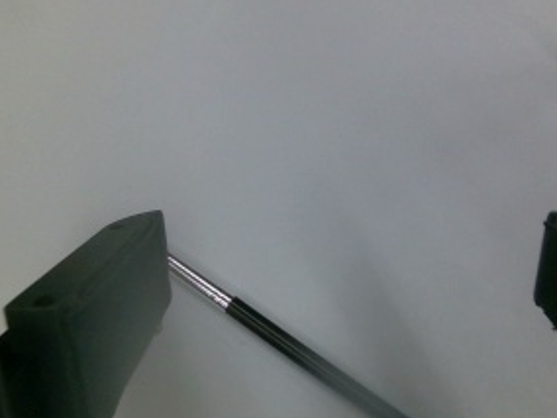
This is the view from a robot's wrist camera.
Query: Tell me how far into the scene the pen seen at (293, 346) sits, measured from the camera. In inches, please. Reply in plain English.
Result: Depth: 6.4 inches.
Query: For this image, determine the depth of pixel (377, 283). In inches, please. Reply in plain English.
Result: Roughly 6.7 inches.
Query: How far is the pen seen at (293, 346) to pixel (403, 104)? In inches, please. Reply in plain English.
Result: I get 4.9 inches.
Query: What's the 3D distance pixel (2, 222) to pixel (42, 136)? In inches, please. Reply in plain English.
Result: My estimate is 1.8 inches.
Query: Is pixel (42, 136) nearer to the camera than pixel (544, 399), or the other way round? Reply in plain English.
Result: It's pixel (544, 399).
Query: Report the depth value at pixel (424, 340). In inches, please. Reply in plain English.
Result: 6.3 inches.
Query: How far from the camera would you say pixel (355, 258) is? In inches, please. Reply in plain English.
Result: Its depth is about 6.9 inches.
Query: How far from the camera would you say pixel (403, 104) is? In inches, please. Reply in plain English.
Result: I'd estimate 8.1 inches.
